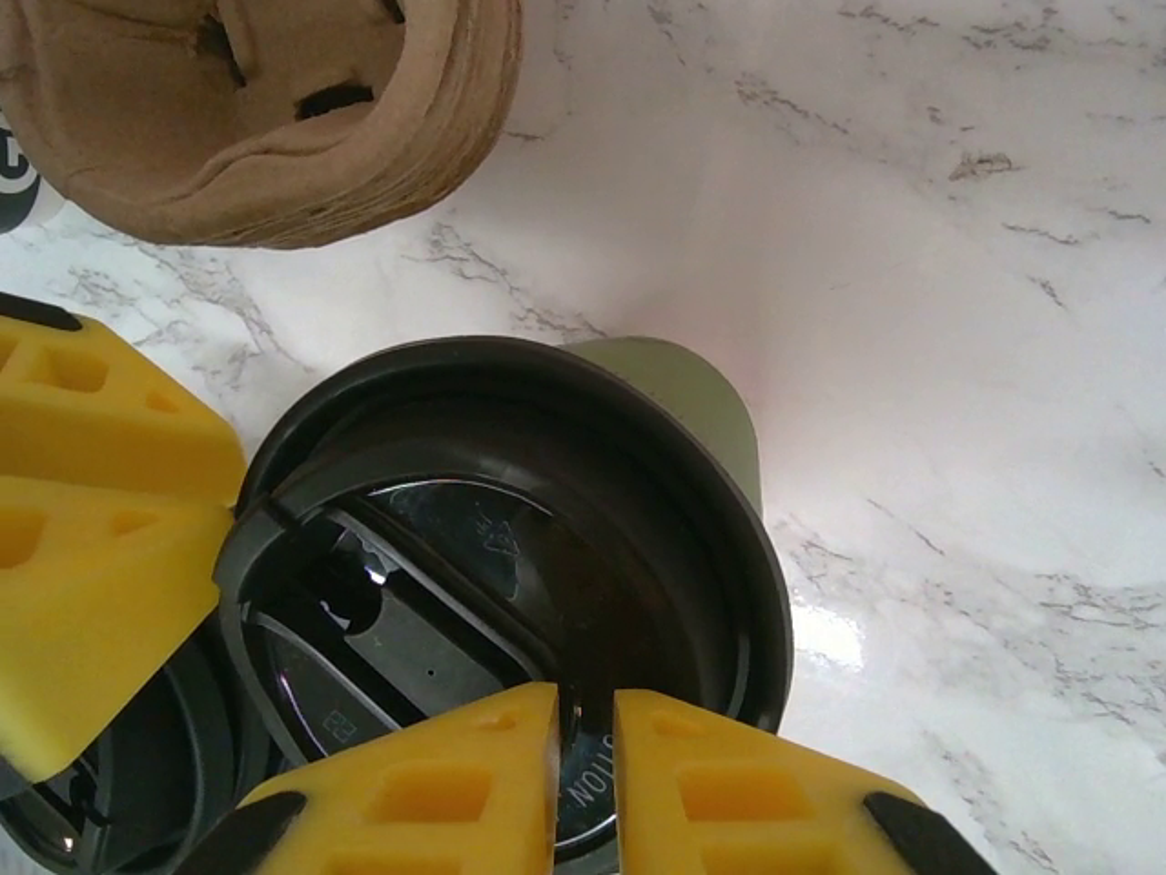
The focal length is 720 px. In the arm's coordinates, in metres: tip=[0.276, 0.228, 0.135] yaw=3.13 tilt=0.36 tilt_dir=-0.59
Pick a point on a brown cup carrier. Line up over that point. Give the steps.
Brown cup carrier: at (228, 123)
Going straight down, the gripper lands at: (589, 715)
Gap right in the image ≈ -0.121 m
Gap up in the image ≈ 0.094 m
Image right, in the arm's axes = (cos(yaw), sin(yaw)) = (cos(3.13), sin(3.13)) = (-1.000, 0.012)
Image up, in the arm's axes = (-sin(yaw), cos(yaw)) = (-0.012, -1.000)
Move = gap right * image right + gap up * image up = -0.121 * (-1.000, 0.012) + 0.094 * (-0.012, -1.000) = (0.120, -0.095) m
Target = tip + move = (0.276, 0.228) + (0.120, -0.095) = (0.396, 0.133) m
Distance to move = sqrt(0.120^2 + (-0.095)^2) = 0.153 m
Lined up before moving (within 0.02 m)? 0.153 >= 0.02, so no
